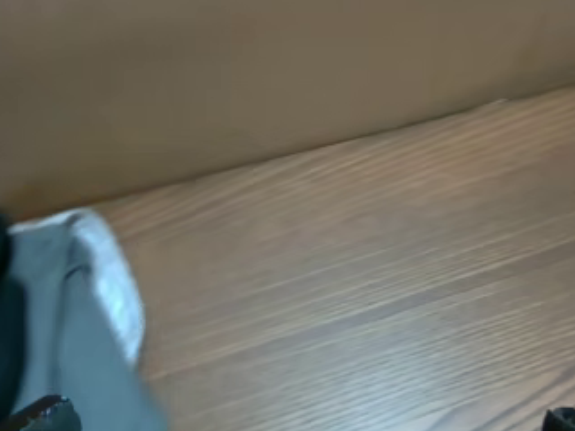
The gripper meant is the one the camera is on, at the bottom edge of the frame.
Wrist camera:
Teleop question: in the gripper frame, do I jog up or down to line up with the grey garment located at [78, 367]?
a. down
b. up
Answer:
a
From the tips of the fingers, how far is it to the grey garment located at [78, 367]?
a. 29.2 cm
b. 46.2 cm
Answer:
a
